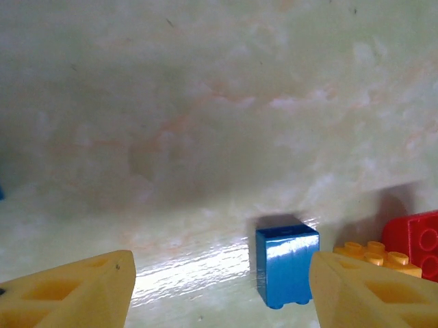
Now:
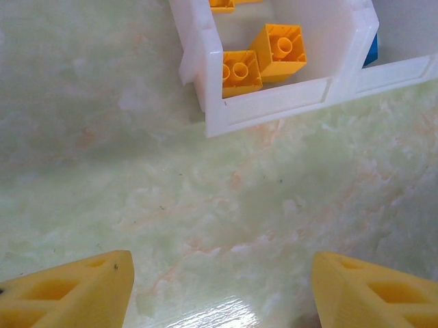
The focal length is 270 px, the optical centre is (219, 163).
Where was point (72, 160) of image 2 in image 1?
out of view
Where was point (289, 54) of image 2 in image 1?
out of view
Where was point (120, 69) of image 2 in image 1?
out of view
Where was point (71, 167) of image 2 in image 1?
out of view
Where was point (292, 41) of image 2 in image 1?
out of view
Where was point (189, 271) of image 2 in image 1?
[208, 125]
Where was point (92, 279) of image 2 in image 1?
on the gripper
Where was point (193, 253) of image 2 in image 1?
[214, 99]
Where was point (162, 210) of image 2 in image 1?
[171, 28]
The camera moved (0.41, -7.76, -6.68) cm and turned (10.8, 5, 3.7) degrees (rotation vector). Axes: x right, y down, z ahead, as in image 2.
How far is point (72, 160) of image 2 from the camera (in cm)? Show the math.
Same point in image 1: out of view, so can't triangulate
Depth ≈ 19.7 cm
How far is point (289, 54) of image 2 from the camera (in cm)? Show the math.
Same point in image 1: out of view, so can't triangulate
Depth ≈ 21.8 cm
